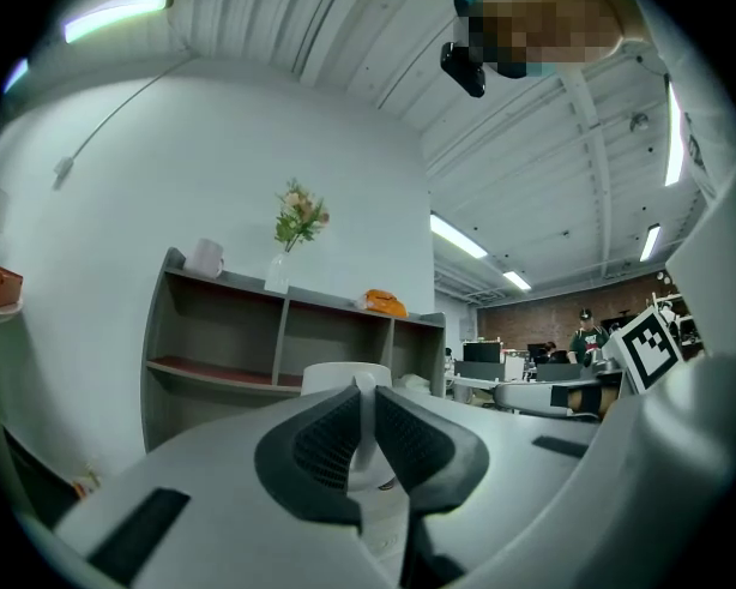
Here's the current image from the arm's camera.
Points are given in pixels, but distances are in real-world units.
<question>How far do you reckon the spot at pixel x=276, y=322 is from the spot at pixel x=422, y=400? Round it. Answer in a sentence.</question>
<answer>distance from the spot at pixel x=276, y=322 to the spot at pixel x=422, y=400 is roughly 0.51 m</answer>
<question>How far do you reckon the spot at pixel x=339, y=182 is from the spot at pixel x=353, y=214? Round it. Answer in a sentence.</question>
<answer>distance from the spot at pixel x=339, y=182 to the spot at pixel x=353, y=214 is roughly 0.17 m</answer>
<question>How far do you reckon the spot at pixel x=414, y=282 is from the spot at pixel x=379, y=168? Round it. Answer in a sentence.</question>
<answer>distance from the spot at pixel x=414, y=282 to the spot at pixel x=379, y=168 is roughly 0.66 m</answer>
<question>Which is closer to the camera if you compare the spot at pixel x=441, y=202 and the spot at pixel x=379, y=168? Answer in a sentence.</question>
<answer>Of the spot at pixel x=441, y=202 and the spot at pixel x=379, y=168, the one in front from the camera's view is the spot at pixel x=379, y=168.</answer>
